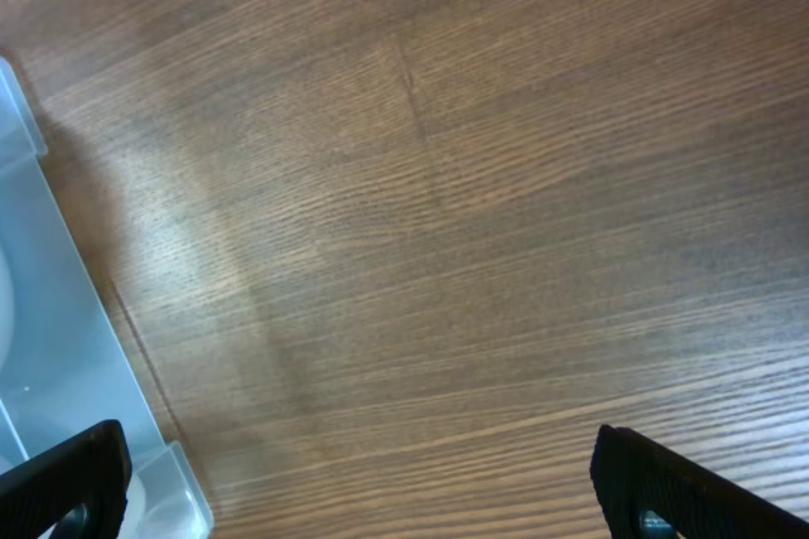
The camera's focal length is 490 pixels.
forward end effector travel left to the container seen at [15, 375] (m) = 0.195
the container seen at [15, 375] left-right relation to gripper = left
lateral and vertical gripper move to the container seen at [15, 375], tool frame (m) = left: 0.245 and down: 0.132
